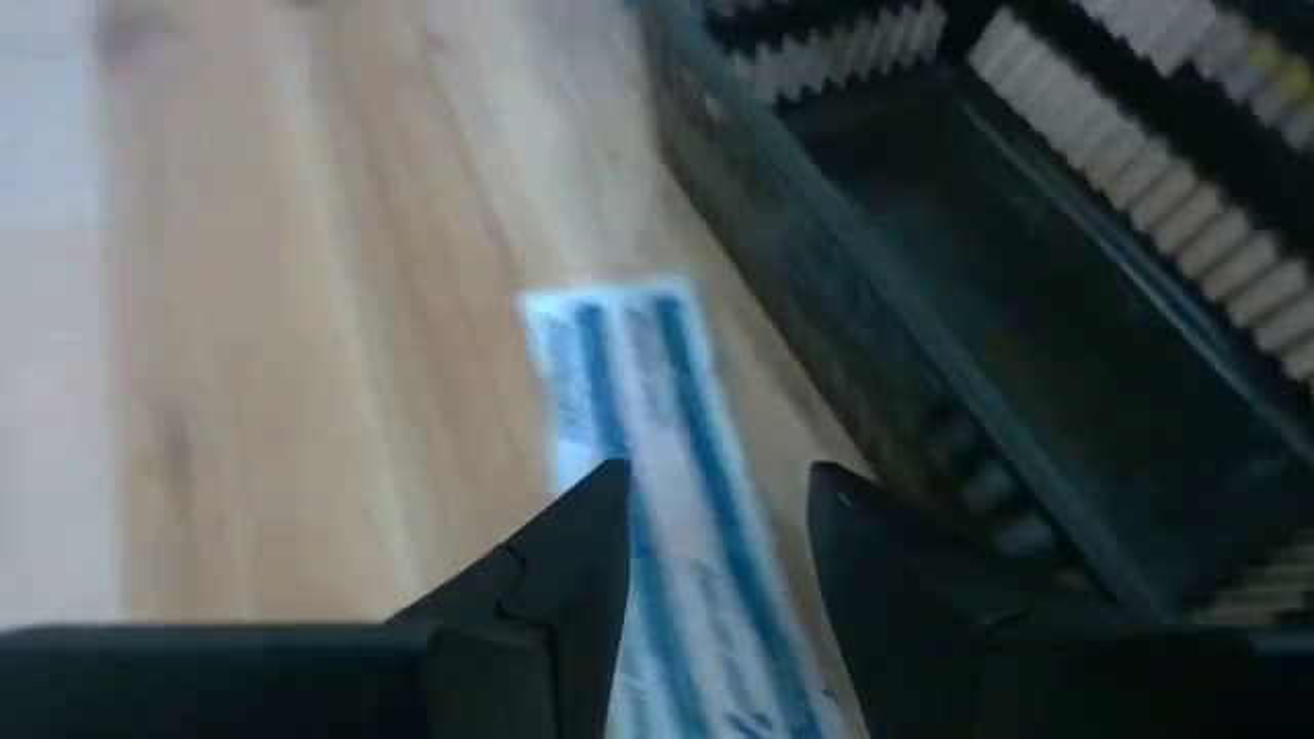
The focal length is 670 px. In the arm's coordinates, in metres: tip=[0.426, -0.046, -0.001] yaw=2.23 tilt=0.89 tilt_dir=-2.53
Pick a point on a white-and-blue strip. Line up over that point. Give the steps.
White-and-blue strip: pixel (639, 430)
Spot straight below the gripper: (716, 506)
Offset right in the picture ~ -0.013 m
Offset up in the picture ~ 0.014 m
Picture right, in the arm's axes = (cos(yaw), sin(yaw)) = (cos(2.23), sin(2.23)) = (-0.612, 0.790)
Picture up, in the arm's axes = (-sin(yaw), cos(yaw)) = (-0.790, -0.612)
Move = offset right * picture right + offset up * picture up = -0.013 * (-0.612, 0.790) + 0.014 * (-0.790, -0.612) = (-0.003, -0.019) m
New position = tip + move = (0.426, -0.046) + (-0.003, -0.019) = (0.423, -0.065) m
Length of the move = sqrt((-0.003)**2 + (-0.019)**2) = 0.019 m
Already lined up (within 0.02 m)? 0.019 < 0.02, so yes
